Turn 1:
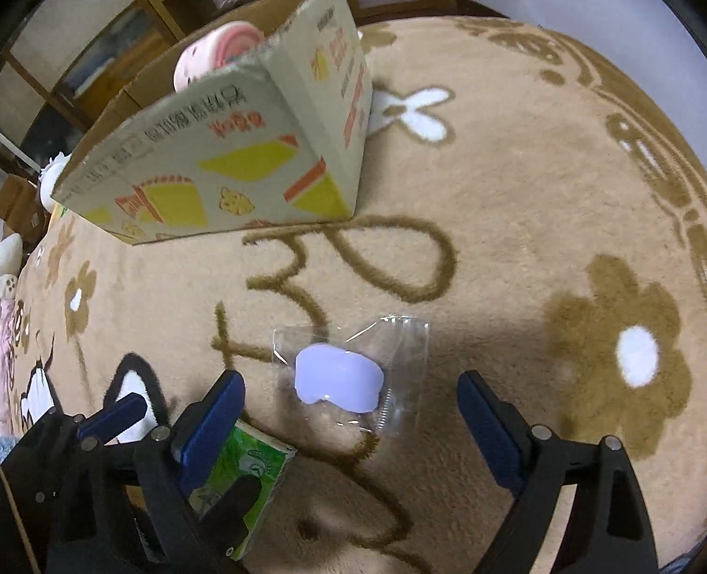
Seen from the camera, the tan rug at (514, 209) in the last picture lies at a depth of 0.14 metres.
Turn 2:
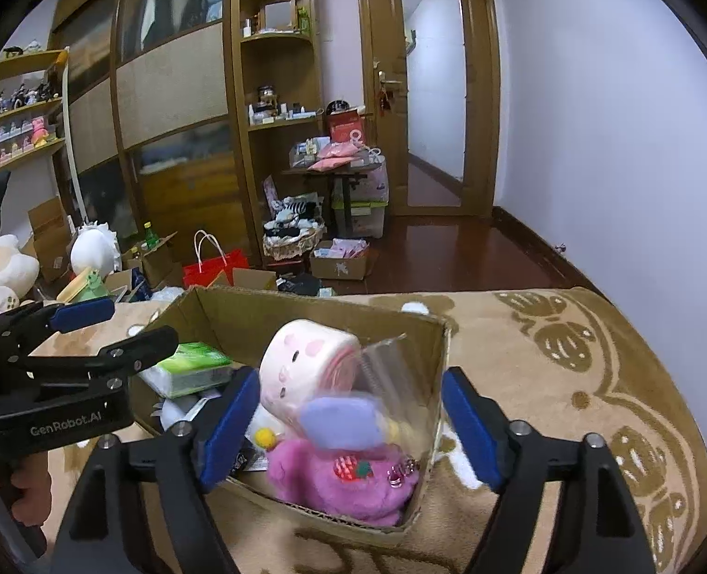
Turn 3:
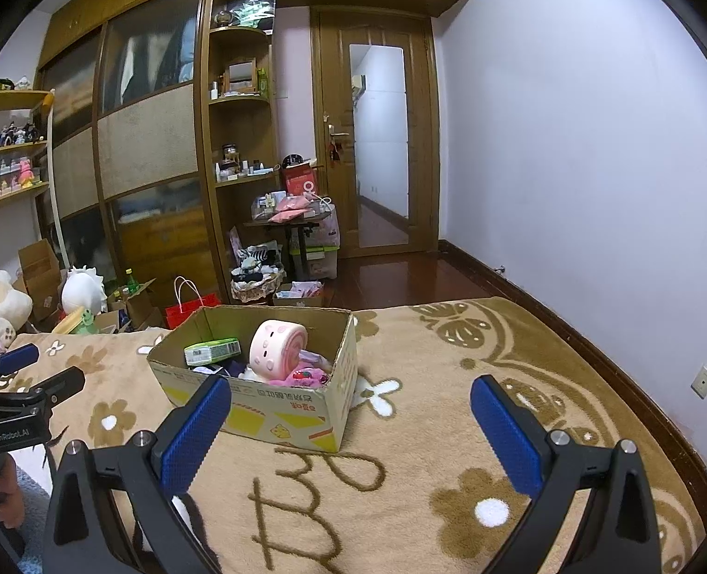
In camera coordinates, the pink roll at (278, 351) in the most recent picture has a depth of 0.32 metres.
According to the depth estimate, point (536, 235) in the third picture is 1.21 metres from the camera.
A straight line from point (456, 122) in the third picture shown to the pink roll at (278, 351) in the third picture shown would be 2.04 metres long.
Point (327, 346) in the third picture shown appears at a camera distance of 0.39 metres.
